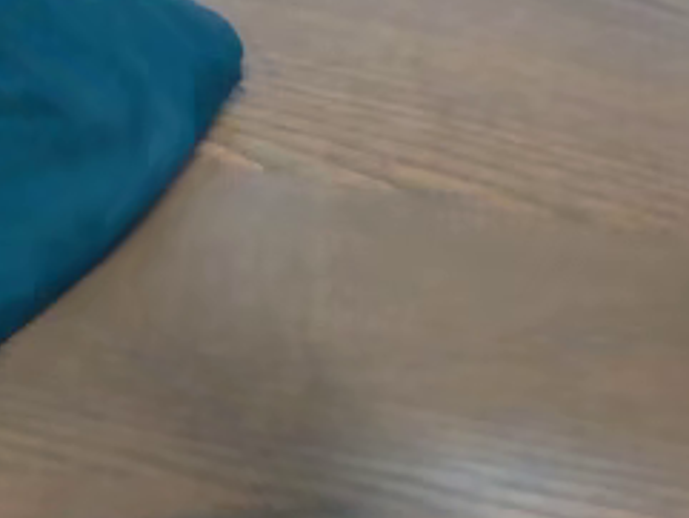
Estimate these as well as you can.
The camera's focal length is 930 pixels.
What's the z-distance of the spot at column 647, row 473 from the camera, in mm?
407 mm.
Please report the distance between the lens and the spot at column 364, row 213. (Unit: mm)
484 mm.
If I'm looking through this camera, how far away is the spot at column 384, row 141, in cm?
51.8 cm.
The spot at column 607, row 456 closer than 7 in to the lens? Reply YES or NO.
NO.
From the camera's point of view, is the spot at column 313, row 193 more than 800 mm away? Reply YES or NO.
NO.
